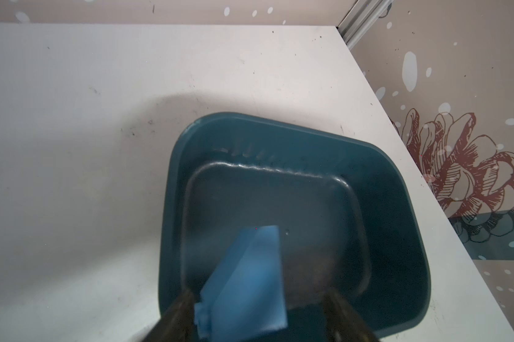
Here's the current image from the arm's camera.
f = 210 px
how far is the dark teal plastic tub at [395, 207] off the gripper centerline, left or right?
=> 158 millimetres to the right.
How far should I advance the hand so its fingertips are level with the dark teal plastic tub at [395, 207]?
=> Approx. 133 millimetres.
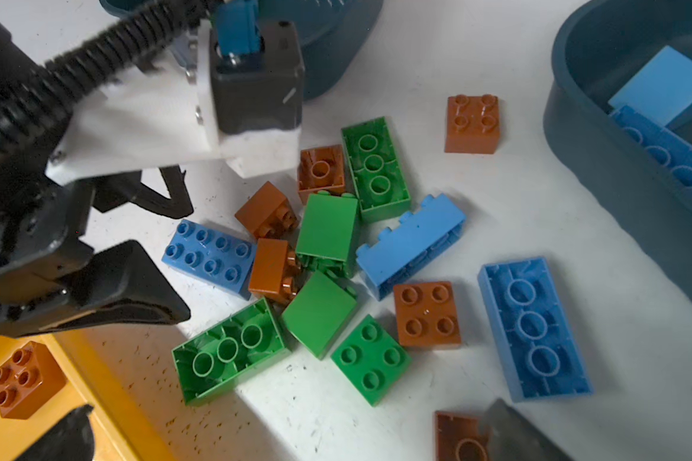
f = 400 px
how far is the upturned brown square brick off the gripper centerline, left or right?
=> 80 millimetres to the right.
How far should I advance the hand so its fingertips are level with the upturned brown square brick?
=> Approx. 53 millimetres.
